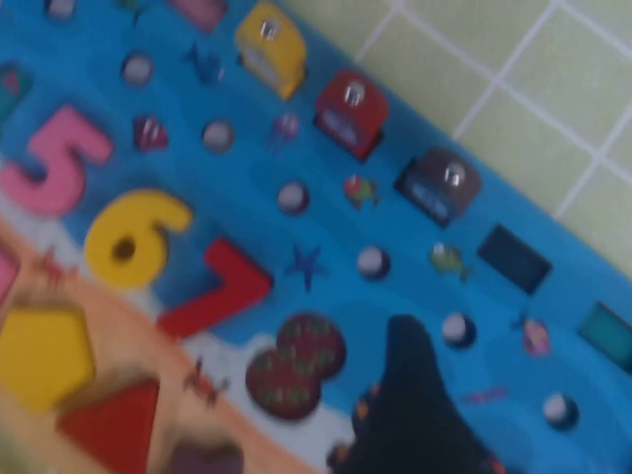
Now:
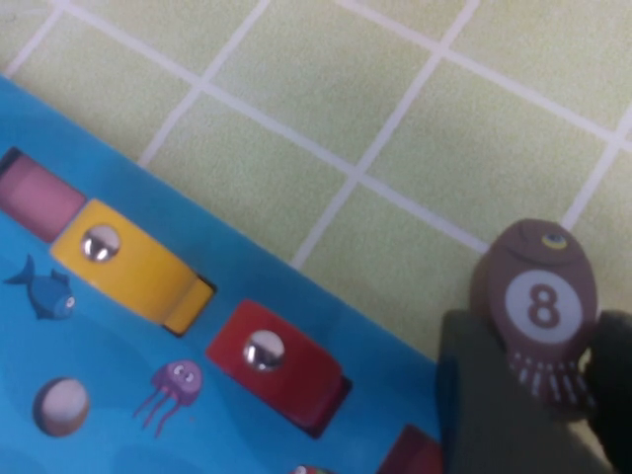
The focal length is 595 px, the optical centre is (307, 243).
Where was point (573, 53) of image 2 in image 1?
out of view
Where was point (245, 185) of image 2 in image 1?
[326, 11]
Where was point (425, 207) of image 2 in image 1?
[438, 36]
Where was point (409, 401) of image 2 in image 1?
[417, 146]
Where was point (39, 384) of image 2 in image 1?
[203, 122]
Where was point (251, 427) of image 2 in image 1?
[327, 154]
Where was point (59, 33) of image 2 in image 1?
out of view
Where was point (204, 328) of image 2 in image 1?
[301, 98]
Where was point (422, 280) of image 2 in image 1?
[431, 82]
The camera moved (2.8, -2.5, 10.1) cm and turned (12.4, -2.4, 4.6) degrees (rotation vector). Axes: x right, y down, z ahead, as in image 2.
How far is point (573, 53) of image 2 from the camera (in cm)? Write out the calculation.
Same point in image 1: out of view, so can't triangulate
Estimated depth ≈ 15.5 cm
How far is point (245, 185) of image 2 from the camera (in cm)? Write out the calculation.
Same point in image 1: (326, 11)
Lens distortion: small
Corrected for the turn = (326, 11) rotated by (-12.4, 2.4, -4.6) degrees = (337, 148)
Disparity in x = 337 - 245 = 92 px
Pixels from centre = 337 - 307 = 30 px
Depth = (focal length · move right - pixels from centre · move ahead) / disparity = (595 · 2.8 - 30 · 10.1) / 92 = (1666 - 303) / 92 = 1363 / 92 = 14.8 cm
